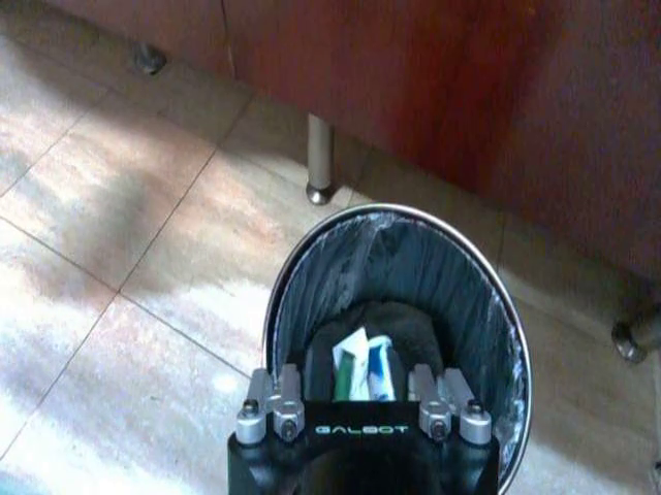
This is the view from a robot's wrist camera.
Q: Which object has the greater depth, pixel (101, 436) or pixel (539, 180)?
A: Pixel (101, 436).
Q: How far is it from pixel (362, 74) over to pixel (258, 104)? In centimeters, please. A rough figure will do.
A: 41 centimeters.
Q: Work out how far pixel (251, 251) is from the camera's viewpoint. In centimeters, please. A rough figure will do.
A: 62 centimeters.
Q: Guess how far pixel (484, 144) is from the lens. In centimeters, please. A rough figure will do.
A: 42 centimeters.
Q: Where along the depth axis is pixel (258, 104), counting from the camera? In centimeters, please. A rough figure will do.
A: 76 centimeters.
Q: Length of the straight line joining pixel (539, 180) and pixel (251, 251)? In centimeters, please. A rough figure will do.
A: 46 centimeters.
